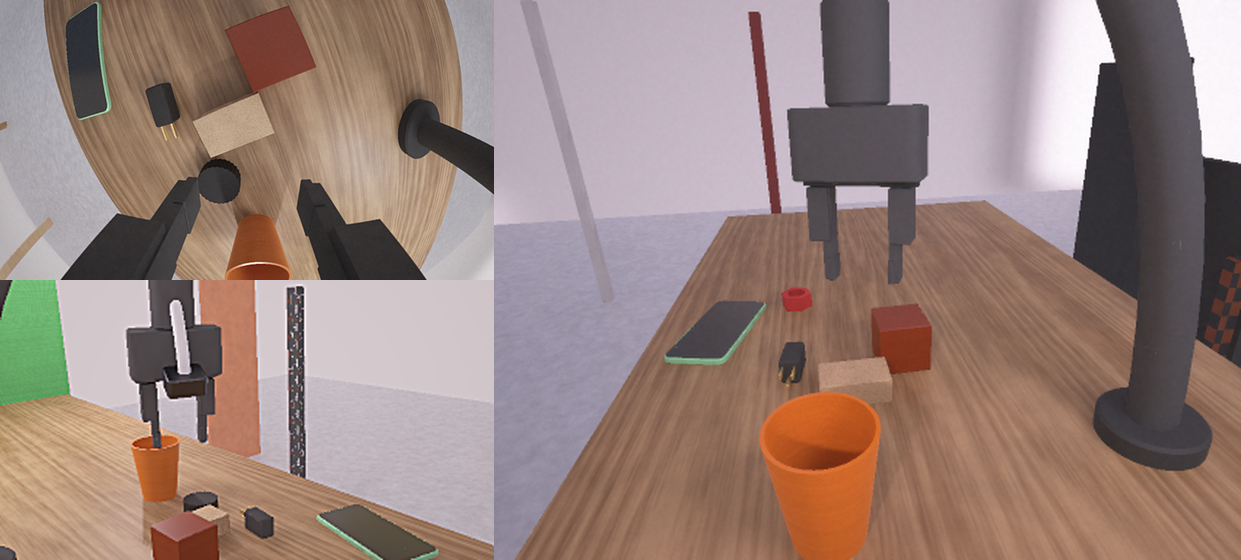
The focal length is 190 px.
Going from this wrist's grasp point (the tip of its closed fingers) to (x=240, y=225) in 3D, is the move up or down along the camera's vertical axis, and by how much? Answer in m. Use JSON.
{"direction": "down", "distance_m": 0.092}

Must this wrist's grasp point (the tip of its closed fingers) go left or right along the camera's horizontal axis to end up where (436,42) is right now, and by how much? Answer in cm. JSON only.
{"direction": "right", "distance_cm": 29.9}

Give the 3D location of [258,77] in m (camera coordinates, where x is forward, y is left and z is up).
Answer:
(0.146, -0.009, 0.049)

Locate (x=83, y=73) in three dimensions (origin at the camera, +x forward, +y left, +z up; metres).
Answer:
(0.186, 0.225, 0.091)

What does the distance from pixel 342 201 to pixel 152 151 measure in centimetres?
28.0

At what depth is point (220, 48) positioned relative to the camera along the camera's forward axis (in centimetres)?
19.0

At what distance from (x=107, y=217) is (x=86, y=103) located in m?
1.853

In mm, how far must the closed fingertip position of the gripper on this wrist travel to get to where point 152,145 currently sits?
184

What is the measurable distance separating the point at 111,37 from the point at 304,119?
0.267 m

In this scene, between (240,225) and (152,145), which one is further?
(240,225)

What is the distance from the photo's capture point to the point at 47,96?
103.1 centimetres

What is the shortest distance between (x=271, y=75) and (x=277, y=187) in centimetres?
15.1

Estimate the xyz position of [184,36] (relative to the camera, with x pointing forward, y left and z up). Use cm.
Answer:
(18.4, 6.9, 11.6)

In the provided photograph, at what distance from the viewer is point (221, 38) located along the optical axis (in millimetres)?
186

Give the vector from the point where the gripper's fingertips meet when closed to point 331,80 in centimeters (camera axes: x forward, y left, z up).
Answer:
(10.6, -9.6, 9.6)

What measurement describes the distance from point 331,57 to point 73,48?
0.347 m

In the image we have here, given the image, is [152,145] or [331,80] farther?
[152,145]

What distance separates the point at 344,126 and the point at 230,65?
0.504ft

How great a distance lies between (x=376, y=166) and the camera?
0.771 feet

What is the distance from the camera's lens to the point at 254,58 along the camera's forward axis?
141mm

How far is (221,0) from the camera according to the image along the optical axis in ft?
0.561

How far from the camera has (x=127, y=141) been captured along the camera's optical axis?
0.226 meters

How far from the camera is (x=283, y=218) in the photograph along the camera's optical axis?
263 mm

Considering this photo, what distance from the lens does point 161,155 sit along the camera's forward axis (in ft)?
0.761

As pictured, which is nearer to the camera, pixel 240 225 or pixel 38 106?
pixel 240 225
